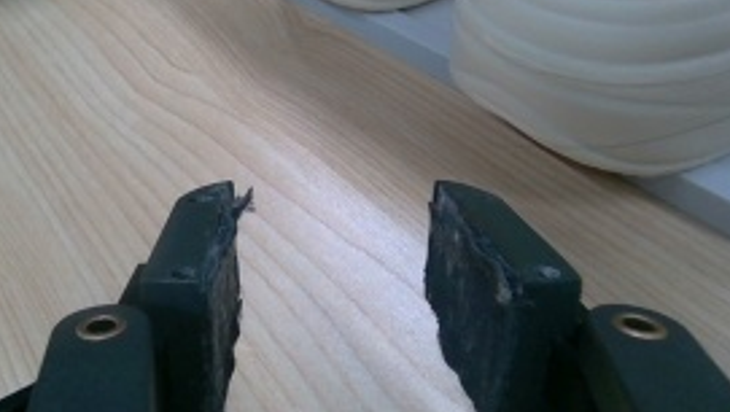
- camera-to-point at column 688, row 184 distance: 166 millimetres
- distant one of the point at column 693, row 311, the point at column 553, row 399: the point at column 693, row 311
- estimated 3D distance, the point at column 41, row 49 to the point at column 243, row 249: 160 millimetres
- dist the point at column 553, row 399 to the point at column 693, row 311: 98 millimetres
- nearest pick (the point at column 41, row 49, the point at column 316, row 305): the point at column 316, row 305
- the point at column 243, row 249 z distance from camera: 184 millimetres
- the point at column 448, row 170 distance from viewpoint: 191 millimetres
